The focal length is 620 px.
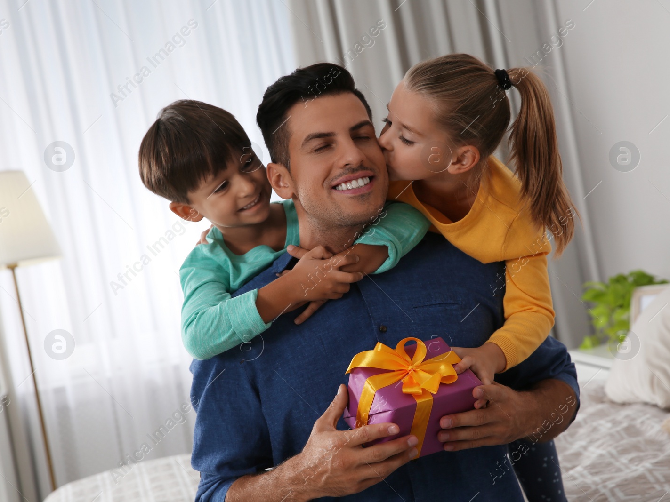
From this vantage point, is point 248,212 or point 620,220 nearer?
point 248,212

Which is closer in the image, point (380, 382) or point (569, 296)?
point (380, 382)

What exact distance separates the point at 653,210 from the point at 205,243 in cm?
229

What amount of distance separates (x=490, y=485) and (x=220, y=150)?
74 cm

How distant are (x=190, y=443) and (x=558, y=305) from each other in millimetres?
2100

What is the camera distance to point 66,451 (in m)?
3.10

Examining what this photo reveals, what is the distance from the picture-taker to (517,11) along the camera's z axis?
3286mm

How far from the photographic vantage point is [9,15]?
3.02m

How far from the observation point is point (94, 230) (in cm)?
306

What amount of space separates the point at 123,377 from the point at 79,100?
138cm

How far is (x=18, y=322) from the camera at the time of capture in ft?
9.99

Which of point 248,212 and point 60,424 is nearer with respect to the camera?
point 248,212

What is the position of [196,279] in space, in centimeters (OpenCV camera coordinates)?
(-24, 5, 106)

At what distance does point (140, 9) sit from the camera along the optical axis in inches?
122

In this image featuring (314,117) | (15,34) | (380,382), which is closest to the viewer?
(380,382)

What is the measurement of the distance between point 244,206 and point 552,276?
2.55 metres

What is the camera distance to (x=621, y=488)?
140 cm

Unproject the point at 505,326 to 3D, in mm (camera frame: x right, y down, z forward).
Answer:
(269, 119, 978)

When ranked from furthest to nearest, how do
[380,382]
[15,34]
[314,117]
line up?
[15,34] → [314,117] → [380,382]

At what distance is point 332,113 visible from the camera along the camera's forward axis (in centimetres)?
101

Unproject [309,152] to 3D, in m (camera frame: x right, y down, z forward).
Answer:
(-0.04, -0.16, 1.01)

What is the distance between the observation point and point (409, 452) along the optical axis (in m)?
0.77

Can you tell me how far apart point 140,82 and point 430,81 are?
7.64ft
